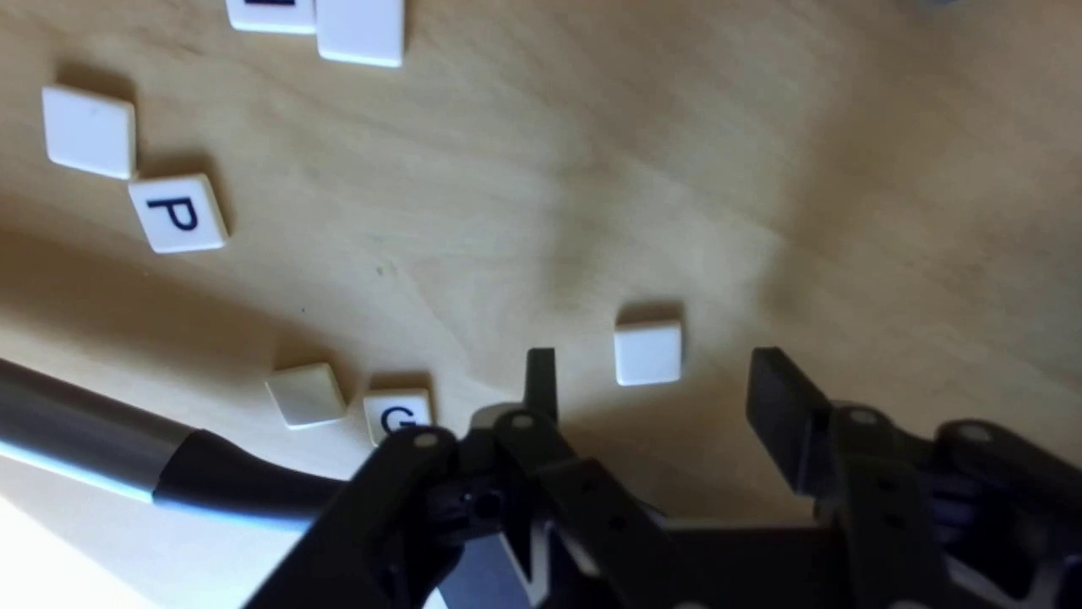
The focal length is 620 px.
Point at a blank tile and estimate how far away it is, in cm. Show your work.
Location: (306, 394)
Edges: (277, 405), (337, 385)
Size in the image = sqrt((337 - 277)^2 + (405 - 385)^2) = 63 px
Physical size ≈ 2.0 cm
Distance from the camera = focal length * physical size / size in the image = 620 * 2.0 / 63 = 19.7 cm
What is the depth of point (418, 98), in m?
0.148
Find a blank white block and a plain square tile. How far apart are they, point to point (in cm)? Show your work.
Blank white block: pixel (647, 343), depth ≈ 17.6 cm
Plain square tile: pixel (88, 117), depth ≈ 14.7 cm
Difference across the image ≈ 14.8 cm
Depth difference = 17.6 - 14.7 = 2.9 cm
Distance = sqrt(difference across the image^2 + depth difference^2) = sqrt(14.8^2 + 2.9^2) = 15.1 cm
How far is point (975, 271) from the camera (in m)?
0.167
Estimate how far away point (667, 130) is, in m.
0.151
